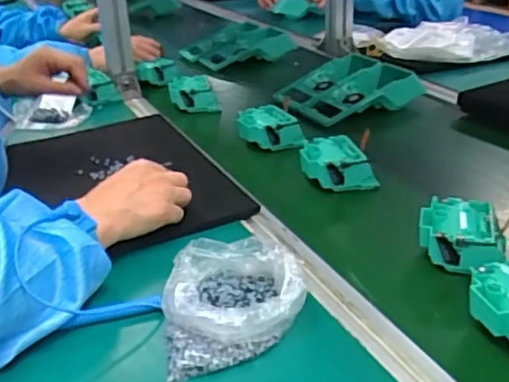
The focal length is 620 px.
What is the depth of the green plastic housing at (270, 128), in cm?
85.8
